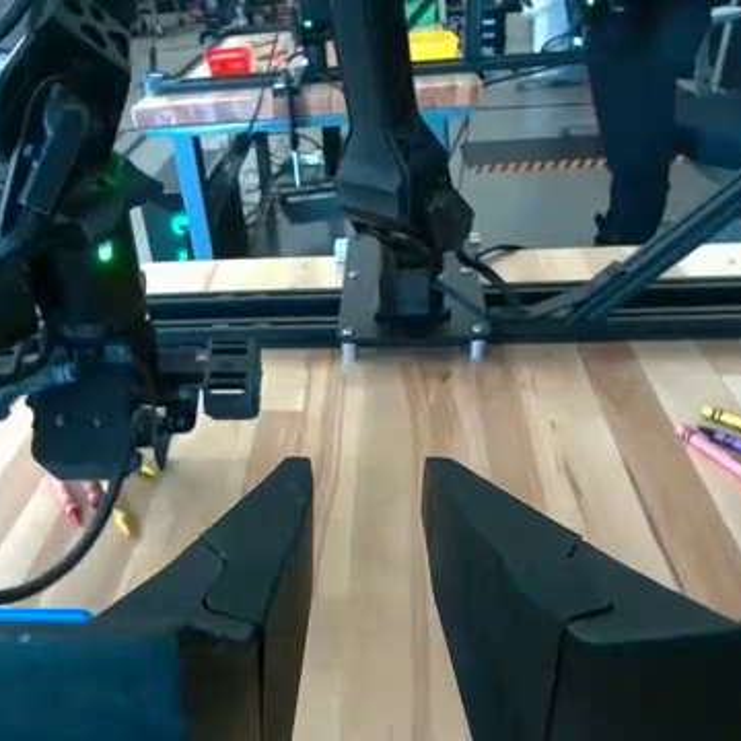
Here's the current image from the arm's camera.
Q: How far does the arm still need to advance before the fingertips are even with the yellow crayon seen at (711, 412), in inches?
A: approx. 13.0 in
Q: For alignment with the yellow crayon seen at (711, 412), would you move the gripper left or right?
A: right
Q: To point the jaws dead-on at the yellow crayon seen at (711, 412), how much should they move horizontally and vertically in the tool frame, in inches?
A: right 10.4 in, down 5.0 in
